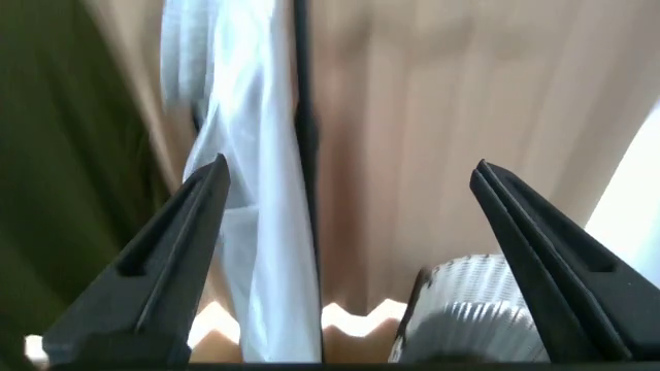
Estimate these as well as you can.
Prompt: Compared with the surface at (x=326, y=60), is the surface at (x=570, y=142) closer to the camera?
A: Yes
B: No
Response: B: No

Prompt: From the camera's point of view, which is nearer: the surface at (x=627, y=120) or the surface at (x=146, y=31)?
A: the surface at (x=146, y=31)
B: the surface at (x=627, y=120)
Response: A: the surface at (x=146, y=31)

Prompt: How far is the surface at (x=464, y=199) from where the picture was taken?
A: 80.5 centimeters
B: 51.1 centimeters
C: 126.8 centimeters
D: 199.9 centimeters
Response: A: 80.5 centimeters

